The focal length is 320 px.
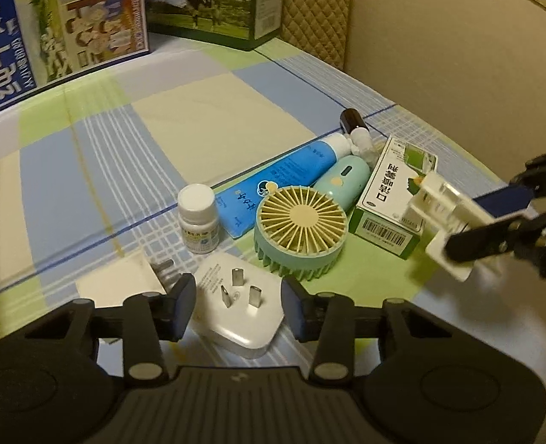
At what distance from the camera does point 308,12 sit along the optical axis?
673 mm

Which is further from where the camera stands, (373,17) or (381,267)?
(373,17)

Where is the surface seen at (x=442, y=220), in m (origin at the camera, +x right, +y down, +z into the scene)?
(0.109, 0.001, 0.182)

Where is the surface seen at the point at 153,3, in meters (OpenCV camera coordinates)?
(-0.203, -0.387, 0.433)

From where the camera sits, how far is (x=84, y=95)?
336 millimetres

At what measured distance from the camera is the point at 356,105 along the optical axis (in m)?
0.379

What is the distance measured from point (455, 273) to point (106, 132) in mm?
339

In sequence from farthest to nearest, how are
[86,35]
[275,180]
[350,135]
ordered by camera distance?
[86,35] > [350,135] > [275,180]

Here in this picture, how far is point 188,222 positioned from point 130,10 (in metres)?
0.367

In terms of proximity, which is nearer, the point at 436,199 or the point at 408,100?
the point at 436,199

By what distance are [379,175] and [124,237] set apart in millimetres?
209

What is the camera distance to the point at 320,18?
705 millimetres

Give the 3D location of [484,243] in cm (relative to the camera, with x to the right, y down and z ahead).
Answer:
(12.1, 1.4, 15.1)

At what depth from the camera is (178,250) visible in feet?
0.732

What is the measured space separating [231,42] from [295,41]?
33.5cm

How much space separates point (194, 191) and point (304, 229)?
0.245ft

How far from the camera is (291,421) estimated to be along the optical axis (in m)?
0.048

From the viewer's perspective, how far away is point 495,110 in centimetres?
64.5

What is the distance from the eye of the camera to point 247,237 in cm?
23.7

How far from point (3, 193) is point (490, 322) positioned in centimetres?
45.6

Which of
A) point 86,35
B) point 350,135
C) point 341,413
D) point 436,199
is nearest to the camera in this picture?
point 341,413

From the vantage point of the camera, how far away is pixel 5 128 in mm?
284

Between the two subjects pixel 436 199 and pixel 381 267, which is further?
pixel 381 267
